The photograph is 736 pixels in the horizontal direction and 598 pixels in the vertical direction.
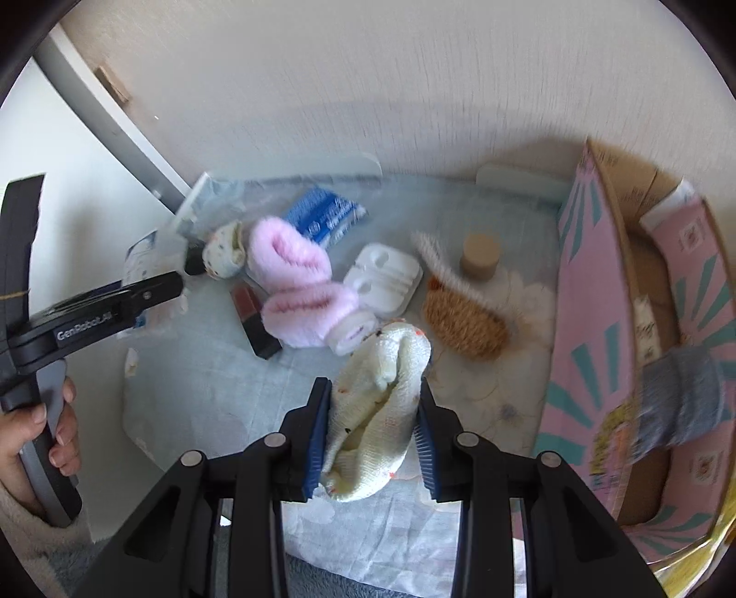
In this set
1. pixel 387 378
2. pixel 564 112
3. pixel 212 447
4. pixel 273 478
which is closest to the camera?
pixel 273 478

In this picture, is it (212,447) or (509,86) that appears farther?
(212,447)

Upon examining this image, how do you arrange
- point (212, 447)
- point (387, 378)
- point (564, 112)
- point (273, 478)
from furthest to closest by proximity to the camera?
point (212, 447), point (564, 112), point (387, 378), point (273, 478)

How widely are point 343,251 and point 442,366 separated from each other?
0.135 metres

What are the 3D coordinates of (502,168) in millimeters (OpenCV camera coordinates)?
(132, -139, 228)

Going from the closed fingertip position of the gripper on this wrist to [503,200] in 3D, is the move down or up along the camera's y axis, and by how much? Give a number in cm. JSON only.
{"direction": "up", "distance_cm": 14.7}

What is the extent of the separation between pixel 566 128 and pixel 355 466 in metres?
0.289

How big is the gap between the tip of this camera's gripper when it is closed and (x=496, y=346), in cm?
11.4

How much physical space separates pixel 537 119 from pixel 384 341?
0.234 m

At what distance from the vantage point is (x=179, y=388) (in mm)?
239

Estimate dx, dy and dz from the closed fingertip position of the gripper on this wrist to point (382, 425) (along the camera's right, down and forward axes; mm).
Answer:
(4, 3, -38)

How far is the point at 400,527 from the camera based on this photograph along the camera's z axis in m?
0.165

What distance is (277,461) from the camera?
0.220 feet

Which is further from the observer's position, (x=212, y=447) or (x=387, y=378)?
(x=212, y=447)

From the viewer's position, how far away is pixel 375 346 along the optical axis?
0.341ft

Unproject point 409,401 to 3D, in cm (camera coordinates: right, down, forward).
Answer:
(1.5, 3.2, 9.5)

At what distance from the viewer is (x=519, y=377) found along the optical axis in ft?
0.630

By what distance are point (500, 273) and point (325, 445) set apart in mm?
196

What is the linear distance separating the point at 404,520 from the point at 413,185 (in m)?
0.306

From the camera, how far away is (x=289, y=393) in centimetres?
22.2

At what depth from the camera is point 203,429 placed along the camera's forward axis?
21.9 centimetres

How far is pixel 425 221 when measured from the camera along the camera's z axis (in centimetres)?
25.5

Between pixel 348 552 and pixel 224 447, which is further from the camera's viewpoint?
pixel 224 447

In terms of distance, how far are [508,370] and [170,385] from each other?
1.059ft

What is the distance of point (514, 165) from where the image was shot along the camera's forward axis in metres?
0.220

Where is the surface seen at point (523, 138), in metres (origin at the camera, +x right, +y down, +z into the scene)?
(0.140, -0.154, 0.191)

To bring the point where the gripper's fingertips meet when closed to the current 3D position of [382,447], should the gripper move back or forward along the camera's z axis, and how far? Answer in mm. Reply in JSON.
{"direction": "back", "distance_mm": 41}
